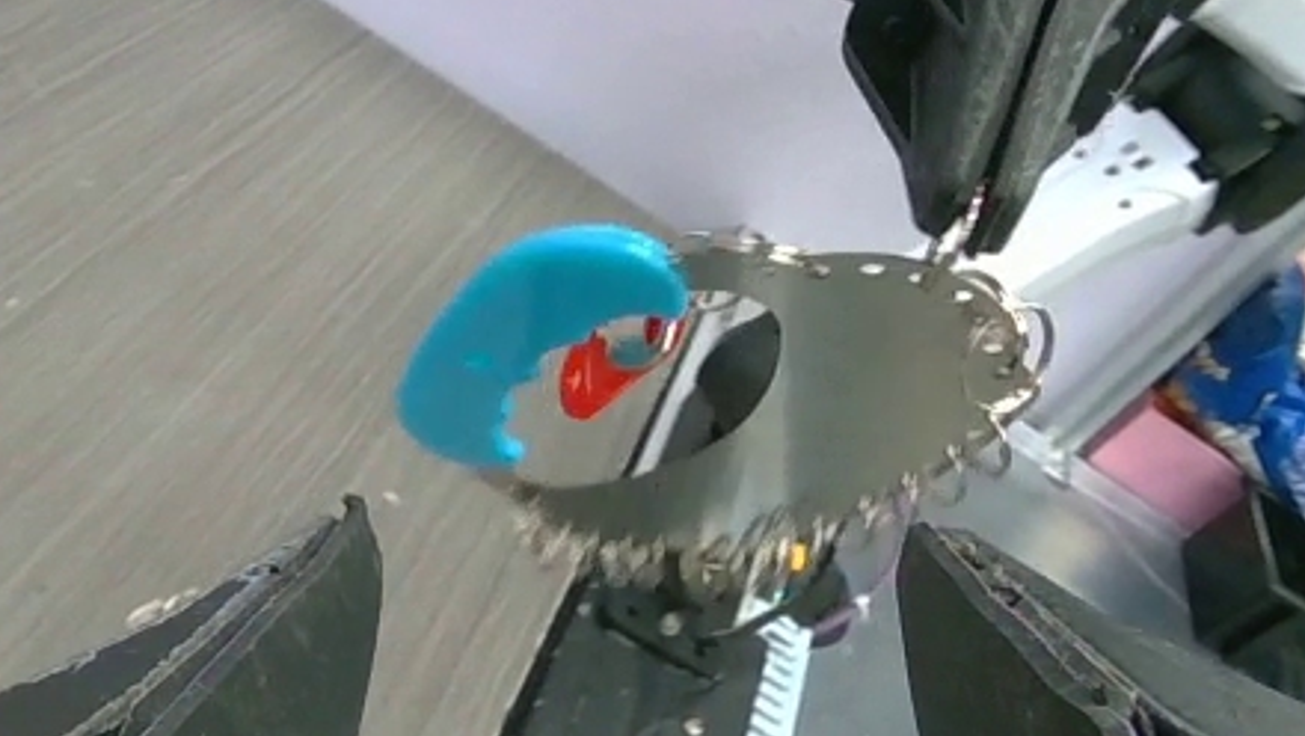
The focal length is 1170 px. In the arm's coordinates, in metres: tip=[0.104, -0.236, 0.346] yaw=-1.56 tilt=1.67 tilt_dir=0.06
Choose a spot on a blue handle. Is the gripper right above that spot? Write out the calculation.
Blue handle: pixel (570, 280)
Spot straight below the gripper: below the picture
Gap right in the picture ≈ -0.008 m
Gap up in the picture ≈ 0.065 m
Picture right, in the arm's axes = (cos(yaw), sin(yaw)) = (cos(-1.56), sin(-1.56)) = (0.011, -1.000)
Picture up, in the arm's axes = (-sin(yaw), cos(yaw)) = (1.000, 0.011)
Move = gap right × picture right + gap up × picture up = -0.008 × (0.011, -1.000) + 0.065 × (1.000, 0.011) = (0.065, 0.009) m
Goal = tip + move = (0.104, -0.236) + (0.065, 0.009) = (0.169, -0.227) m
Distance to move = √(0.065² + 0.009²) = 0.066 m
Lined up (within 0.02 m)? 0.066 ≥ 0.02, so no
